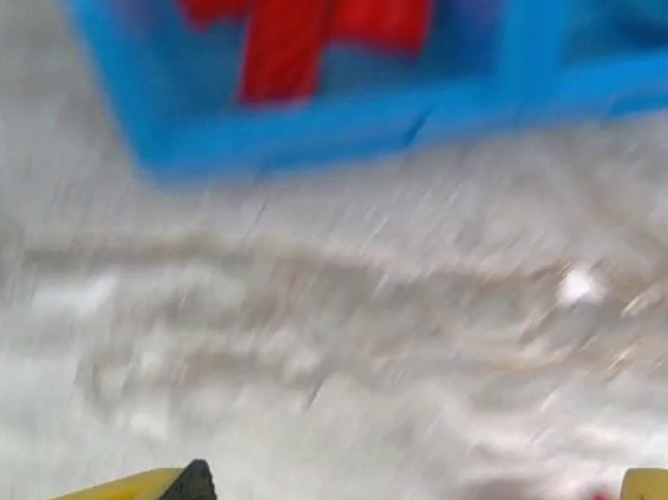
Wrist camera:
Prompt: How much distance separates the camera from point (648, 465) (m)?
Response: 0.282 m

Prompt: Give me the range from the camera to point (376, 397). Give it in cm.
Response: 29.2 cm

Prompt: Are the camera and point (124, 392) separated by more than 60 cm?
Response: No

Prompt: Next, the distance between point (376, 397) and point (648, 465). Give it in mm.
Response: 126 mm

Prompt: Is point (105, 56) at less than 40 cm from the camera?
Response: Yes

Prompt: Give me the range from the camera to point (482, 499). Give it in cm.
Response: 28.2 cm

